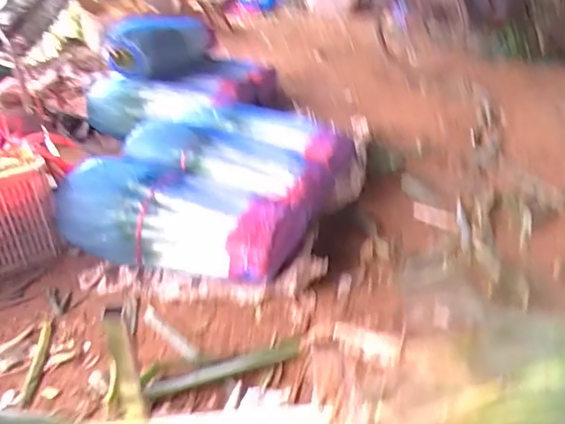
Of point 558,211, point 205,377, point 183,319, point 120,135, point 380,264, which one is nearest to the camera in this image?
point 205,377

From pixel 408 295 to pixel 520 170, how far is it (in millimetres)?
922

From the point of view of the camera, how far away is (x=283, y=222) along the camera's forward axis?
1.379 m

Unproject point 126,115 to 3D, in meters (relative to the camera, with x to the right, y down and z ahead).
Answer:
(-0.687, -0.425, 2.239)

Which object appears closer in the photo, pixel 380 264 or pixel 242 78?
pixel 380 264

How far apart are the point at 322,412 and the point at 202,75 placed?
7.018 feet

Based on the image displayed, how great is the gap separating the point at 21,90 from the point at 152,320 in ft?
4.270

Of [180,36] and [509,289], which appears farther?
[180,36]

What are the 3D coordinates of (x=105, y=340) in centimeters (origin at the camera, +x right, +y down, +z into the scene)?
(-42.5, 30.8, 122.3)

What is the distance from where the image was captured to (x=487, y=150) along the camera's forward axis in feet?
7.278

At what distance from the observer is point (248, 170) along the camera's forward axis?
1.611m

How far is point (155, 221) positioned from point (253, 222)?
0.273 metres

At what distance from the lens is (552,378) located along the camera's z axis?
867mm

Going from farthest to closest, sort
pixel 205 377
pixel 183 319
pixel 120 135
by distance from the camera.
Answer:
pixel 120 135, pixel 183 319, pixel 205 377

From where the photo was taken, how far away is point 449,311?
4.061ft

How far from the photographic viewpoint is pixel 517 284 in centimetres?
130.9

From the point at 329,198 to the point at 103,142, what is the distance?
45.52 inches

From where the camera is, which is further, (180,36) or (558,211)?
(180,36)

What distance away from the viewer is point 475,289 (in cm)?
130.7

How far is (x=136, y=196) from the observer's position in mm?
1418

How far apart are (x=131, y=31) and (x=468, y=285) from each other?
2.015 metres

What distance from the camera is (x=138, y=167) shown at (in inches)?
59.49

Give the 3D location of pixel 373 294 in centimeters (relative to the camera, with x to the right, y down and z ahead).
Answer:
(24.0, 21.7, 134.8)
